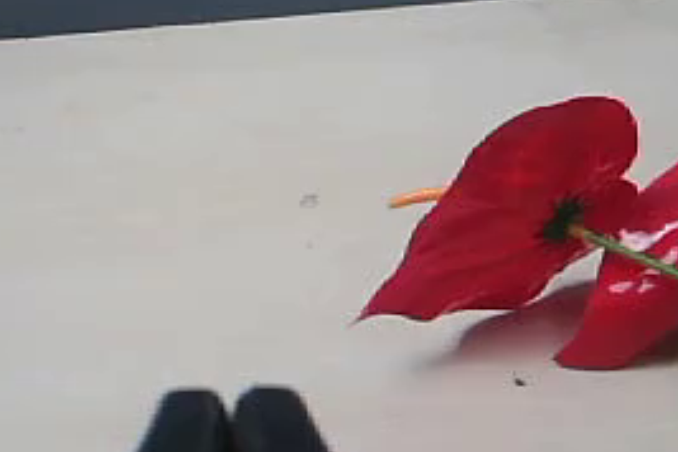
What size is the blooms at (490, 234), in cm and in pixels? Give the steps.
Physical span ~ 10.4 cm
Edges: (393, 314), (634, 116)
Span in the image = sqrt((634 - 393)**2 + (314 - 116)**2) = 312 px
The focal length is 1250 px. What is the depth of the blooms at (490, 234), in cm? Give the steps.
Distance = focal length * physical span / span in the image = 1250 * 10.4 / 312 = 41.7 cm
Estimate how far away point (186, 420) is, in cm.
10.9
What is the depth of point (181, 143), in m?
0.598
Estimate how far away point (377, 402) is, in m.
0.420
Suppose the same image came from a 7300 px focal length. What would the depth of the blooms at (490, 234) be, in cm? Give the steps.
Distance = focal length * physical span / span in the image = 7300 * 10.4 / 312 = 243.3 cm
